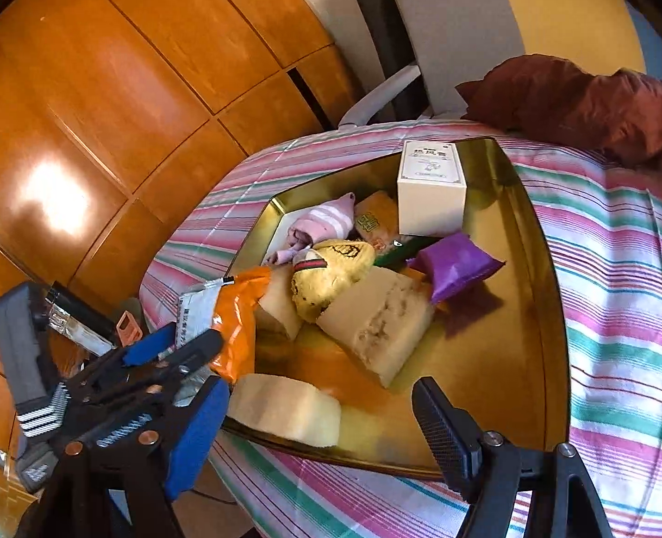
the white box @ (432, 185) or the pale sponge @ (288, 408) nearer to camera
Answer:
pale sponge
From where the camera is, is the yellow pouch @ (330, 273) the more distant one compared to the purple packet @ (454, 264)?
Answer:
Yes.
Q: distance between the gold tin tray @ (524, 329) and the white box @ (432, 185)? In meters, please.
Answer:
0.118
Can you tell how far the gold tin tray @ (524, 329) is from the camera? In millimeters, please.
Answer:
156
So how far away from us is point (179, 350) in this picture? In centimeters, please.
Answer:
15.1
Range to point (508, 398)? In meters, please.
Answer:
0.135
